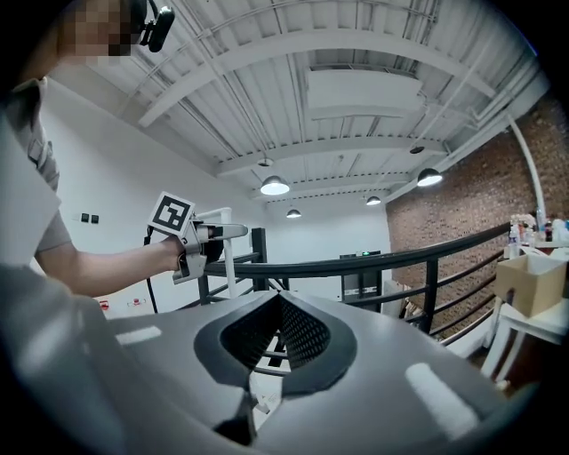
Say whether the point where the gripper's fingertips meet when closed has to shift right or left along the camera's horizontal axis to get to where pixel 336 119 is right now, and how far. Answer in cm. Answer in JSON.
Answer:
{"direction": "right", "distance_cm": 94.4}

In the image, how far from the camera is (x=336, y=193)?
563.5cm

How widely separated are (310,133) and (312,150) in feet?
1.06

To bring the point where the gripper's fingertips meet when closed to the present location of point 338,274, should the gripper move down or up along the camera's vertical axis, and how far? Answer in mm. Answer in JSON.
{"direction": "down", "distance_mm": 200}

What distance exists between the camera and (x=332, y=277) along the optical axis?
17.474 ft

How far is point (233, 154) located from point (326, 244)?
16.073 feet

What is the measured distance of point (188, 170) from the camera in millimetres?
2076

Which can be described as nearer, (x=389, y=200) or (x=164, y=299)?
(x=164, y=299)

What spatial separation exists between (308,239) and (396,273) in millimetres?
4270

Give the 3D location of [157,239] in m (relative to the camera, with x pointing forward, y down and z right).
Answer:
(1.513, 0.225, -1.757)

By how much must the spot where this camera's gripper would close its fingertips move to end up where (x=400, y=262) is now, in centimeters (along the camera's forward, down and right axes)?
(43.0, 14.5, 61.4)

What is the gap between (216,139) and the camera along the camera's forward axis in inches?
81.98

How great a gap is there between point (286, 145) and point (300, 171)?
1.26m

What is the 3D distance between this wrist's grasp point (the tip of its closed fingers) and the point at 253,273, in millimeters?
654

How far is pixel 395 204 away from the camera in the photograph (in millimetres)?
4563

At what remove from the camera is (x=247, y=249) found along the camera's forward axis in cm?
417.4

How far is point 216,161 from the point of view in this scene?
9.200 ft

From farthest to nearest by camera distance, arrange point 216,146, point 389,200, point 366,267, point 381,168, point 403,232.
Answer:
point 389,200 → point 403,232 → point 381,168 → point 216,146 → point 366,267

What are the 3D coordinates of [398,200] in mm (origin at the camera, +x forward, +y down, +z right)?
(4295, -930, 4671)

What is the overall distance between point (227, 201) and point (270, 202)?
123.75 inches

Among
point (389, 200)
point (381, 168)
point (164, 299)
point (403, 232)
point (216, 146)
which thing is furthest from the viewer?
point (389, 200)

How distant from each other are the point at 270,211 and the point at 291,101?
494.0 cm

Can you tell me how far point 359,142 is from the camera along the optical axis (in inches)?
85.97

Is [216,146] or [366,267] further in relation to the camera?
[216,146]

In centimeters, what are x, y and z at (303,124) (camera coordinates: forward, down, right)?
(199.1, -170.4, 38.8)

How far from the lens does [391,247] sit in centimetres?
493.9
